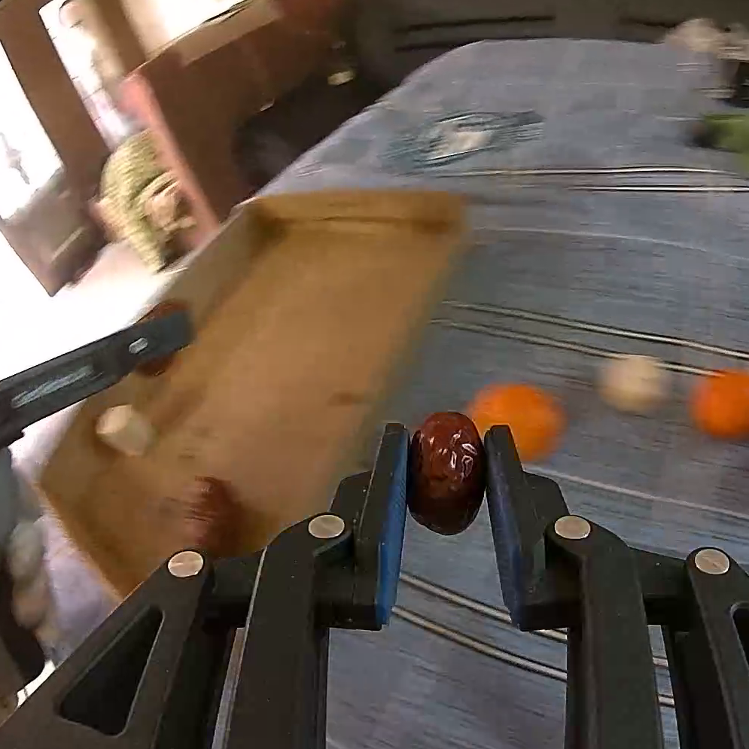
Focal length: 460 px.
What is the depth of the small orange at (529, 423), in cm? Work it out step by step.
True span ≈ 4.1 cm
Edges: (478, 393), (558, 440)
Span in pixels = √((558 − 478)² + (440 − 393)²) = 93 px
Depth = focal length × true span ÷ span in pixels = 460 × 4.1 ÷ 93 = 20.3 cm
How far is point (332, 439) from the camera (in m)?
0.231
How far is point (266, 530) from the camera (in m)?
0.200
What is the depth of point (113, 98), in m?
2.370
